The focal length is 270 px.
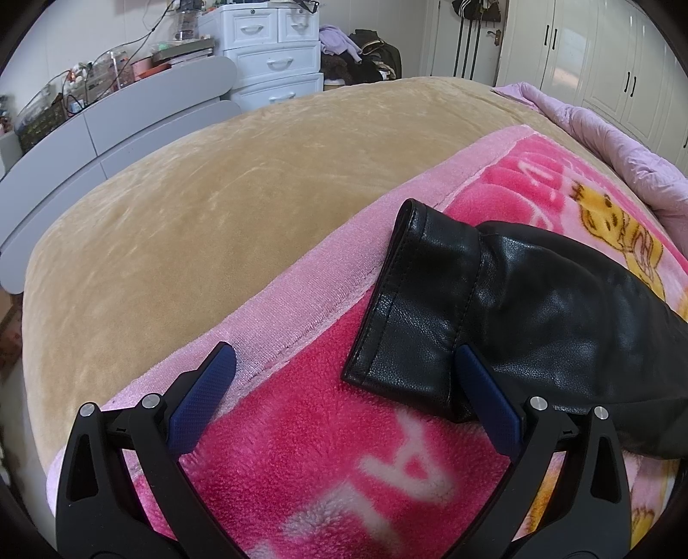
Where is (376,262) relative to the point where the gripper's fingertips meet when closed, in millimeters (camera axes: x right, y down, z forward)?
(18, -42, 17)

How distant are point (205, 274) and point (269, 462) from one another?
106 mm

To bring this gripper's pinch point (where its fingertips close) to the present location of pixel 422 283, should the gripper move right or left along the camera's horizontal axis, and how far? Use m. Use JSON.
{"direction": "right", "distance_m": 0.037}

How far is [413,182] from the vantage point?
200 millimetres

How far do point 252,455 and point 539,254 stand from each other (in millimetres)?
169

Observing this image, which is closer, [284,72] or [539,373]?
[539,373]

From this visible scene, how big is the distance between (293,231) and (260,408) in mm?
108

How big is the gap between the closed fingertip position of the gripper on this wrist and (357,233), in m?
0.07

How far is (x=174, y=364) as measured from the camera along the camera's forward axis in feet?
0.32

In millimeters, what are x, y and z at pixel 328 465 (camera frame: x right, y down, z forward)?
(-6, 74, 83)

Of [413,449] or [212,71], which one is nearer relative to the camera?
[413,449]

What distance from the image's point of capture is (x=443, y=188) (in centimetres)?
19.8

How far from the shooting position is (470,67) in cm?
196.4

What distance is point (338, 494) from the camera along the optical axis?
7.6cm

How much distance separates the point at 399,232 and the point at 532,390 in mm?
100

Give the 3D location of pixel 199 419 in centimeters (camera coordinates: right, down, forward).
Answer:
(-4.9, 5.0, 7.1)

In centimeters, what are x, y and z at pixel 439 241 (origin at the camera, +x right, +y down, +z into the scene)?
(4.6, -1.6, 12.1)

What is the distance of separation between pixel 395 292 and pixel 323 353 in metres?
0.04

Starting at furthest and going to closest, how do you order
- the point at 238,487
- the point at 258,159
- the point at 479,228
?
the point at 258,159 → the point at 479,228 → the point at 238,487

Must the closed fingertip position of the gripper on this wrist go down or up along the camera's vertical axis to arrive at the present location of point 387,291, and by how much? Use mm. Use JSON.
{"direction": "up", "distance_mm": 27}

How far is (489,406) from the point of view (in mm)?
73

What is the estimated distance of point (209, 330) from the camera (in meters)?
0.12

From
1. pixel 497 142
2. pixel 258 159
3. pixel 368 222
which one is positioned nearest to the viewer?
pixel 368 222

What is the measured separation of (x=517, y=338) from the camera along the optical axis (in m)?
0.10

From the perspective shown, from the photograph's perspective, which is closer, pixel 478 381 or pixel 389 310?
pixel 478 381

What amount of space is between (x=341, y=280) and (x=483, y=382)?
0.280ft

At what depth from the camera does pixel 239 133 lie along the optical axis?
286 mm
